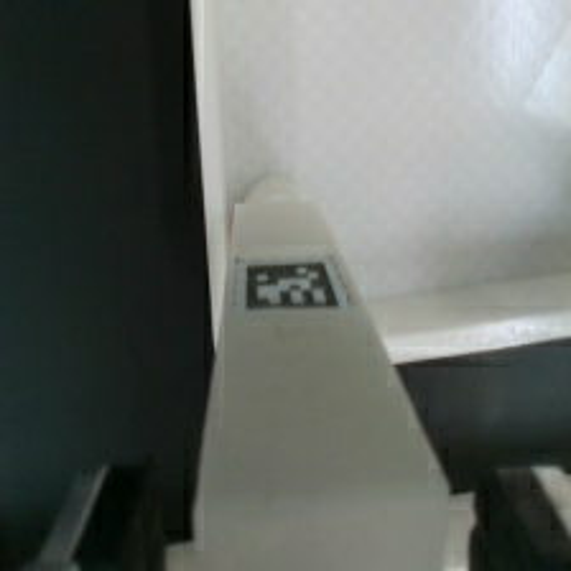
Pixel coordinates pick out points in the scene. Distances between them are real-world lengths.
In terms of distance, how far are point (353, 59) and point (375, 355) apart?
108mm

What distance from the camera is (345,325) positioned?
0.082 m

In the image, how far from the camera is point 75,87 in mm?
158

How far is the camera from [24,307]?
17.1cm

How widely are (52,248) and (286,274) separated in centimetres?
12.1

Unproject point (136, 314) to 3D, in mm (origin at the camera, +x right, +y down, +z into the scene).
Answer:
(-67, 8, 176)

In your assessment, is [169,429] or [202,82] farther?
[169,429]

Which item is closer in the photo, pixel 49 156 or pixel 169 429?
pixel 49 156

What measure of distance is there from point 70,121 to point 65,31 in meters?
0.019

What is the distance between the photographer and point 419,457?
55mm

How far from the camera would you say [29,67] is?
0.155m

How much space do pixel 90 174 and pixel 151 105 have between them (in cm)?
3.0

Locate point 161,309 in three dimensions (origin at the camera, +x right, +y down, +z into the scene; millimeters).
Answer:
(-56, 7, 177)

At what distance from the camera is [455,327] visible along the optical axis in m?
0.161

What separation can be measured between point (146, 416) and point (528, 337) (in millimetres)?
165

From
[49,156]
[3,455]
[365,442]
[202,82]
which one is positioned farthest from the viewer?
[3,455]

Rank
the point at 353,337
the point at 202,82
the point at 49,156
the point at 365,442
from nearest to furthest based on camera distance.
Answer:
the point at 365,442 → the point at 353,337 → the point at 202,82 → the point at 49,156

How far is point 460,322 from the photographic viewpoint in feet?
0.537

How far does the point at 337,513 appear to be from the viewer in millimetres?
51

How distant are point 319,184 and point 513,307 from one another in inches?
3.46

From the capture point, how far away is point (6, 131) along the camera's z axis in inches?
6.23

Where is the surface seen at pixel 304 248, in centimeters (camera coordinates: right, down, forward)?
(0.4, -0.5, 10.4)
